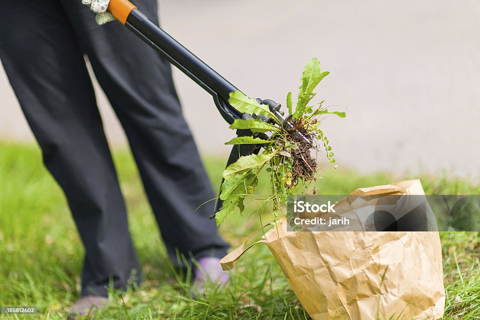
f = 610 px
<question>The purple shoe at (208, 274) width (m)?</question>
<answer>The purple shoe at (208, 274): about 0.10 m.</answer>
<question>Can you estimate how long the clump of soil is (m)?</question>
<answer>About 0.12 m.</answer>
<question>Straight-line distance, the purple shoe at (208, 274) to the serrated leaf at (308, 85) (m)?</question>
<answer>Best guess: 0.61 m.</answer>
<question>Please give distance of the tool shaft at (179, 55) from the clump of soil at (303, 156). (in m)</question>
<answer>I'd say 0.33 m.</answer>
